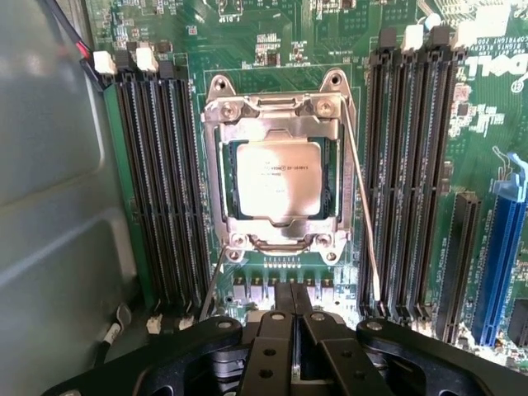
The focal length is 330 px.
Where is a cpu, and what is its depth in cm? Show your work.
Location: (280, 177)
Endpoints: (236, 181), (322, 181)
Size in the image = 322 - 236 = 86 px
True size ~ 4.4 cm
Depth = focal length * true size / size in the image = 330 * 4.4 / 86 = 16.9 cm
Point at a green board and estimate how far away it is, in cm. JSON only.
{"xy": [280, 49], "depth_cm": 15.5}
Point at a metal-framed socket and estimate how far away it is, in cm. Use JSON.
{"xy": [216, 166], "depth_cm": 17.5}
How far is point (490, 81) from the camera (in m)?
0.15
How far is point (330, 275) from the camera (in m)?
0.19
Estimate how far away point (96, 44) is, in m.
0.16
